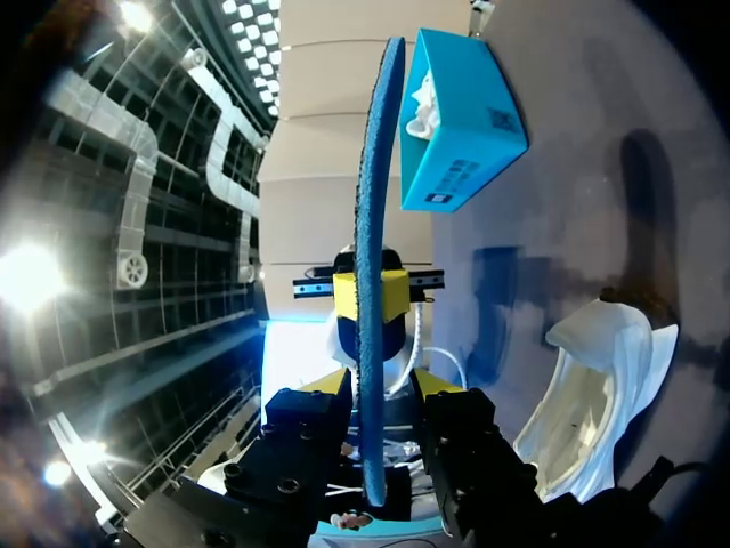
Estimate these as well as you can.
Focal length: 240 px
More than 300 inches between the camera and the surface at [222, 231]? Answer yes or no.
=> No
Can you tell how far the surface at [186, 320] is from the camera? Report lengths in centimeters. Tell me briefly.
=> The range from the camera to the surface at [186, 320] is 387.6 centimeters.
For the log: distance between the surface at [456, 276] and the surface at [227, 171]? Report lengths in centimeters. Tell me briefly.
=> Going straight from the surface at [456, 276] to the surface at [227, 171] covers 611.0 centimeters.
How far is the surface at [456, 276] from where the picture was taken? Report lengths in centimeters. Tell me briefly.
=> The range from the camera to the surface at [456, 276] is 60.4 centimeters.
